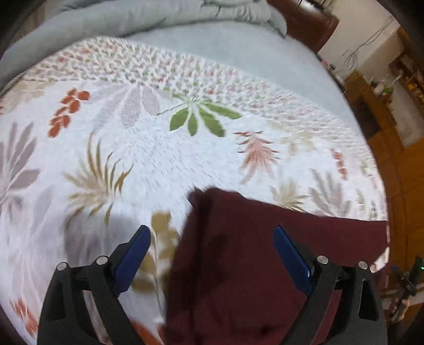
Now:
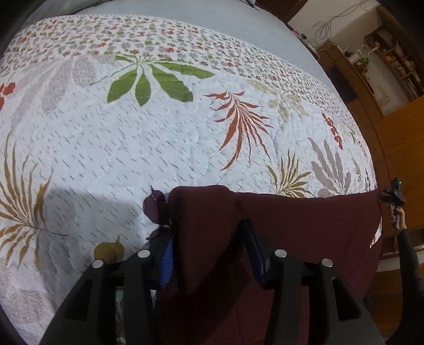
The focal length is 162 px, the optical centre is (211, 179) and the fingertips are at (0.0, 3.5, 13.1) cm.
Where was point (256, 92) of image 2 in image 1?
[272, 130]
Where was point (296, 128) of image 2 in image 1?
[302, 161]
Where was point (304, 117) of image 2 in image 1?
[312, 152]
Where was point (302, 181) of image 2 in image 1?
[298, 201]
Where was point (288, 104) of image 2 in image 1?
[298, 140]
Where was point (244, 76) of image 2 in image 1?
[265, 117]
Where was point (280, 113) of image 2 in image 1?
[289, 148]
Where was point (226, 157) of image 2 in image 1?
[242, 176]
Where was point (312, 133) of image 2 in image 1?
[317, 165]
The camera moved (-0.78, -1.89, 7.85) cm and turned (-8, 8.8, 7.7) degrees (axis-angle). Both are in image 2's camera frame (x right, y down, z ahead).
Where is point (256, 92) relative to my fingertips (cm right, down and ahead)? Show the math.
Match in image 1: (272, 130)
Lens distortion: noticeable, but triangulation still works here
Without the rotation = (272, 130) rotated by (8, -8.8, -7.7) degrees = (239, 100)
Disparity in x = 239 − 256 = -17 px
Pixels from centre = 239 − 211 = 28 px
Depth = (focal length × move right − pixels from centre × move ahead) ÷ disparity = (162 × (-0.78) − 28 × 7.85) ÷ (-17) = (-126.36 − 219.8) ÷ (-17) = -346.16 ÷ (-17) = 20.4 cm
Right of the camera ≈ 6.5 cm
Down from the camera ≈ -12.7 cm
From the fingertips = (right, down, depth) − fingertips = (6.5, -12.7, 20.4) − (0.0, 3.5, 13.1) = (6.5, -16.2, 7.3) cm
Is that point where the fingertips would close? no
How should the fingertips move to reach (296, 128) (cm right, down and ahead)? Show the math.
Match in image 1: (302, 161)
Lens distortion: noticeable, but triangulation still works here
Without the rotation = (302, 161) rotated by (8, -8.8, -7.7) degrees = (269, 130)
Disparity in x = 269 − 296 = -27 px
Pixels from centre = 269 − 211 = 58 px
Depth = (focal length × move right − pixels from centre × move ahead) ÷ disparity = (162 × (-0.78) − 58 × 7.85) ÷ (-27) = (-126.36 − 455.3) ÷ (-27) = -581.66 ÷ (-27) = 21.5 cm
Right of the camera ≈ 13.1 cm
Down from the camera ≈ -7.9 cm
From the fingertips = (right, down, depth) − fingertips = (13.1, -7.9, 21.5) − (0.0, 3.5, 13.1) = (13.1, -11.4, 8.4) cm
Is that point where the fingertips would close? no
